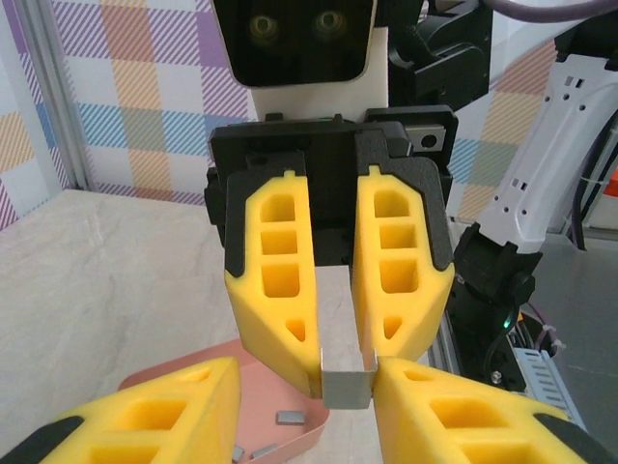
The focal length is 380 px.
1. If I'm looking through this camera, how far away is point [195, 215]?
About 73.2 centimeters
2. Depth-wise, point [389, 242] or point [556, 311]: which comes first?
Point [389, 242]
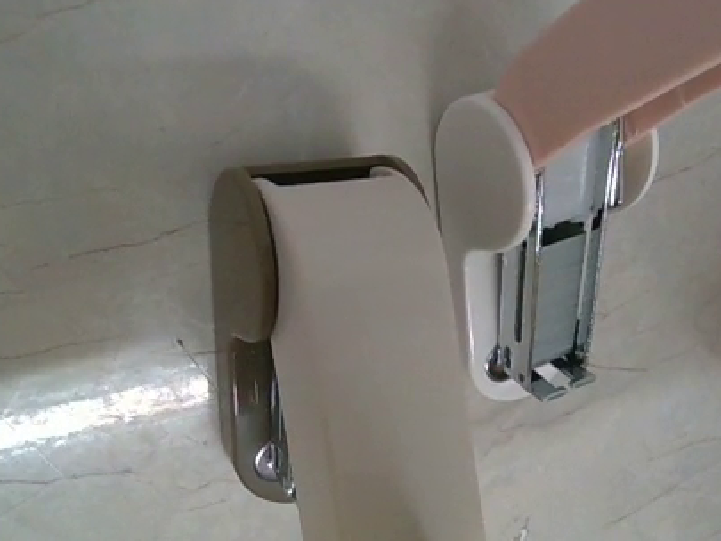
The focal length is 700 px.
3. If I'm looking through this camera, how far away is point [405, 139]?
About 12.4 centimeters
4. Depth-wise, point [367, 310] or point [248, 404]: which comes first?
Point [367, 310]
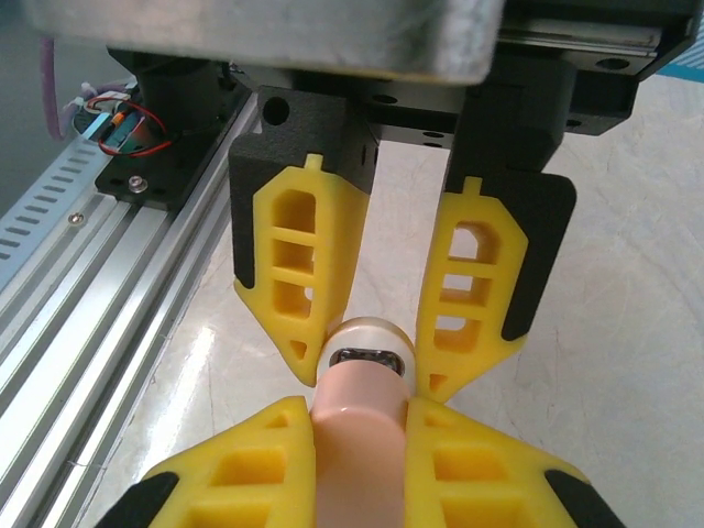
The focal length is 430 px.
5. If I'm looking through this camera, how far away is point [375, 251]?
About 32.4 centimeters
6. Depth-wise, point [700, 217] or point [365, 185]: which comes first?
Point [365, 185]
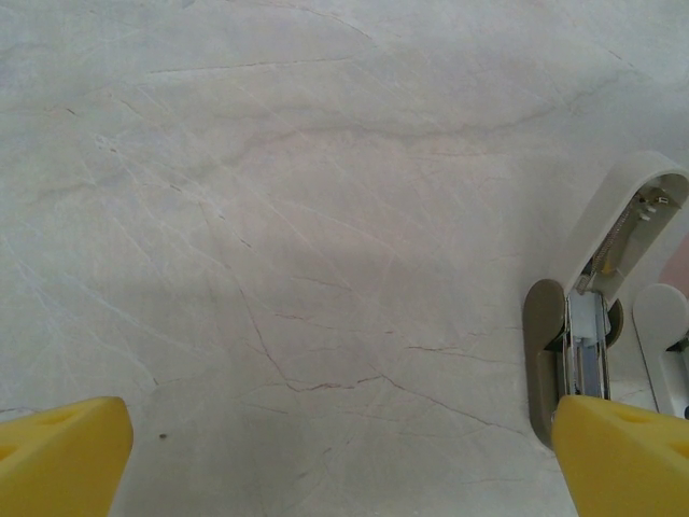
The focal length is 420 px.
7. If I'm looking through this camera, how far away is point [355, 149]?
About 20.3 centimeters
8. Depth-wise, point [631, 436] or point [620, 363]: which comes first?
Point [631, 436]
